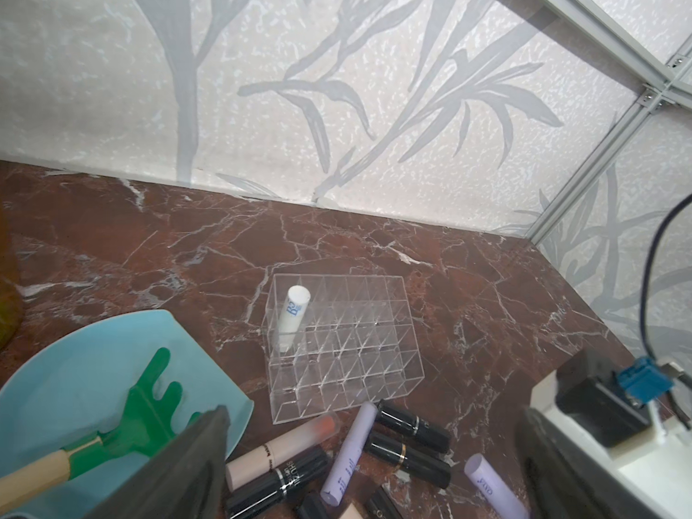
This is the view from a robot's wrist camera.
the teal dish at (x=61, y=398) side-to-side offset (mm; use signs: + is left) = +219
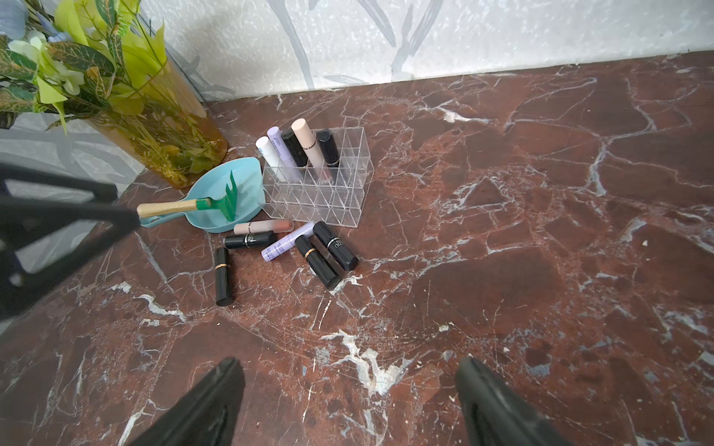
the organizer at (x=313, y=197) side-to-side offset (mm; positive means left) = +53
